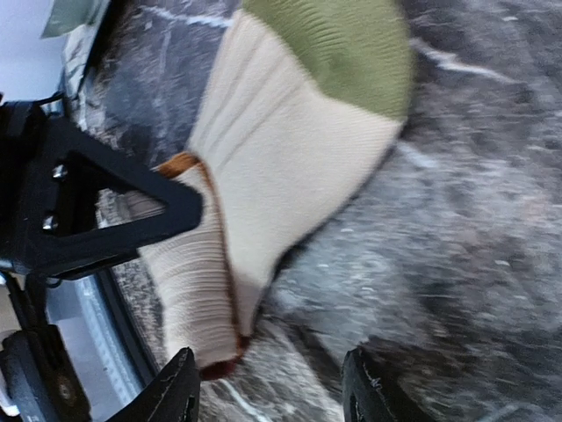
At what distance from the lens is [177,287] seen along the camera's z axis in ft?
0.36

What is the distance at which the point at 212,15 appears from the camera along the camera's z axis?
14.3cm

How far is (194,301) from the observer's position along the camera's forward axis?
10.8 cm

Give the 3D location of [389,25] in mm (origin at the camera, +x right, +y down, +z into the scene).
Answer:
(33, -52, 69)

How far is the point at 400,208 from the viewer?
0.284 feet

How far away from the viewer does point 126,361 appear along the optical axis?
0.727 ft

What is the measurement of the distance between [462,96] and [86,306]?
0.36 m

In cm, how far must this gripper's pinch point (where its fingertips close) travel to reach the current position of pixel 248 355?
3.9

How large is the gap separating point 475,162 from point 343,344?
0.244 feet

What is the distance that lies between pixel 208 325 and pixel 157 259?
0.115ft

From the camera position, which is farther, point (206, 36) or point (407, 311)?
point (206, 36)

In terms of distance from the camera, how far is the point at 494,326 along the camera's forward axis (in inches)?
2.62

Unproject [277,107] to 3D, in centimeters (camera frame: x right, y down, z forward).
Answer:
(0.2, -3.6, 10.1)

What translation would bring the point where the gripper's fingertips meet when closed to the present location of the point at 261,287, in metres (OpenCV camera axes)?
(-0.005, -0.022, 0.023)

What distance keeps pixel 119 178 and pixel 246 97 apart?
6.1 centimetres

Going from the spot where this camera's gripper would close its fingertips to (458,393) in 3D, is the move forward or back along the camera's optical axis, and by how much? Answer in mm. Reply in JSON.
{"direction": "back", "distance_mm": 22}

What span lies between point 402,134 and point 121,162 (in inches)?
4.22

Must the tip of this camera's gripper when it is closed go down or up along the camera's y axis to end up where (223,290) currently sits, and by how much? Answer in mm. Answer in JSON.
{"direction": "up", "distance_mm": 21}

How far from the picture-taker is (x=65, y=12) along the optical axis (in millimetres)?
245

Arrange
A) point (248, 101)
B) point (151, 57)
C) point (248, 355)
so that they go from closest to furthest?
point (248, 101) < point (248, 355) < point (151, 57)

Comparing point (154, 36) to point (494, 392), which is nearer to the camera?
point (494, 392)

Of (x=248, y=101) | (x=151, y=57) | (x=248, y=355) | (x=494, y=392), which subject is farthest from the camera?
(x=151, y=57)

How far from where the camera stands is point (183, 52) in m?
0.16

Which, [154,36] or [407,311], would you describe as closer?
[407,311]

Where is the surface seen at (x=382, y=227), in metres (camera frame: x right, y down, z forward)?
(0.034, 0.005, 0.090)

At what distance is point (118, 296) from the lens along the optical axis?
222 millimetres
